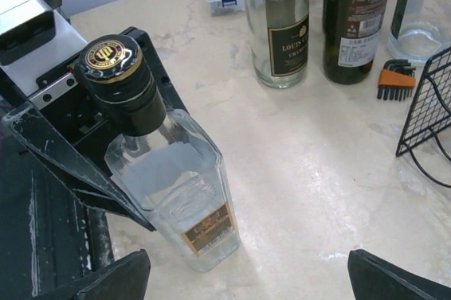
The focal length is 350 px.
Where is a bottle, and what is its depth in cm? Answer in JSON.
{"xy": [164, 161], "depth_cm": 23.3}
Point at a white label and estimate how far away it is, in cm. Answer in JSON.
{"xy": [356, 48], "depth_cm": 45.5}
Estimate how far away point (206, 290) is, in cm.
37.2
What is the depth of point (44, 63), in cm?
23.3
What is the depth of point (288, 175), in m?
0.441
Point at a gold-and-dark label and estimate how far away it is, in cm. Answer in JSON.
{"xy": [213, 228], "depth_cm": 31.1}
